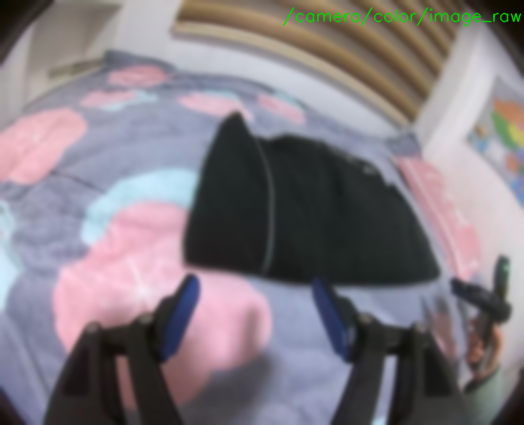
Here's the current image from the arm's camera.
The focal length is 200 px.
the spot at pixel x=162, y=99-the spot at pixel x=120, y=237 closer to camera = spot at pixel x=120, y=237
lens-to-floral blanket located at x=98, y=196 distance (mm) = 199
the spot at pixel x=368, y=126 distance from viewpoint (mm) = 950
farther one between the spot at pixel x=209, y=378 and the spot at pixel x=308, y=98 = spot at pixel x=308, y=98
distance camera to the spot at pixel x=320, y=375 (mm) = 151
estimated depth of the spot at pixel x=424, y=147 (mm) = 843
